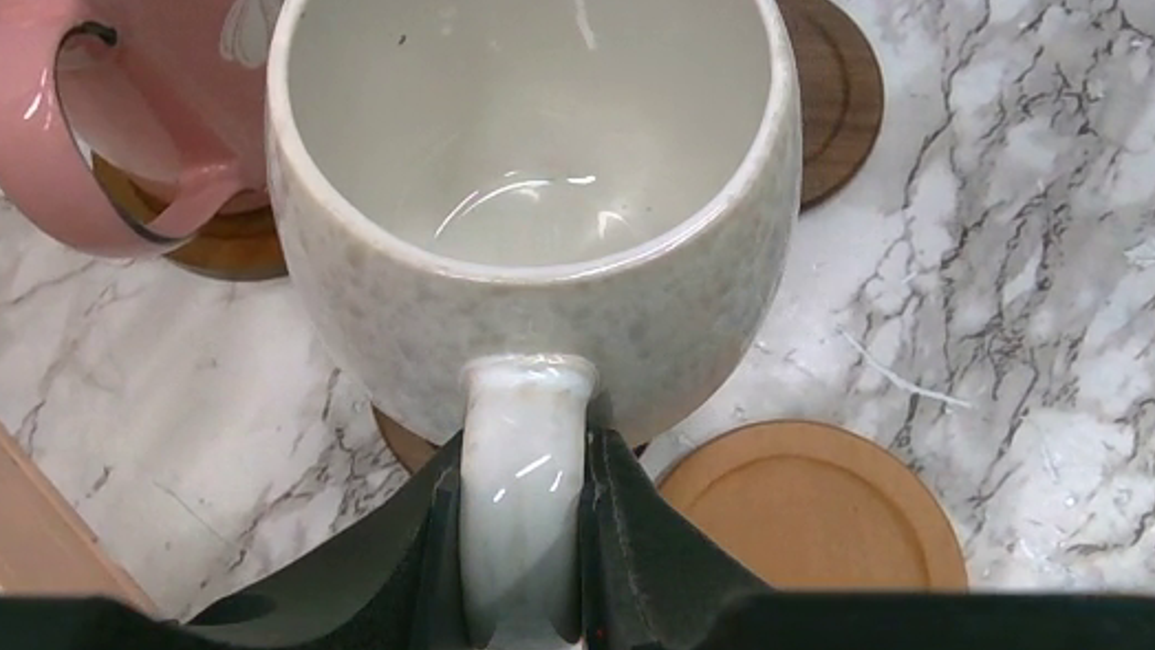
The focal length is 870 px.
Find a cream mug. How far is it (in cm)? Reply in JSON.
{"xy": [534, 115], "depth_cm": 17.2}
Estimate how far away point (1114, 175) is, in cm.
26.2
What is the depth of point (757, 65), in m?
0.133
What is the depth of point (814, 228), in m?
0.264
